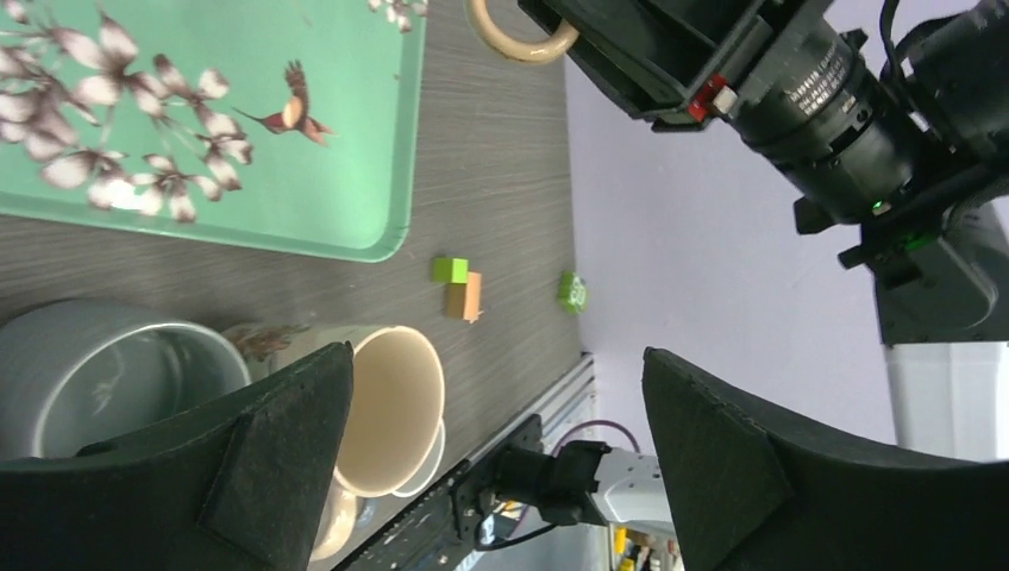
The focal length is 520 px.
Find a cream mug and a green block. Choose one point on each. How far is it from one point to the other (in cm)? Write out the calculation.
Cream mug: pixel (398, 401), depth: about 32.6 cm
Green block: pixel (572, 296), depth: about 77.7 cm
Offset across the image: about 18.1 cm
Depth offset = 77.7 - 32.6 = 45.1 cm
Distance = sqrt(offset across the image^2 + depth offset^2) = sqrt(18.1^2 + 45.1^2) = 48.6 cm
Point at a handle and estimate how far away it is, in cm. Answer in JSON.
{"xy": [534, 54], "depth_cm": 20.5}
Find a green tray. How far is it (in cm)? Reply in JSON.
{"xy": [320, 201], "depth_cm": 39.8}
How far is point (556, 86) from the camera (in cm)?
73.6
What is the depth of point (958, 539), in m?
0.049
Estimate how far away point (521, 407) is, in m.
0.692
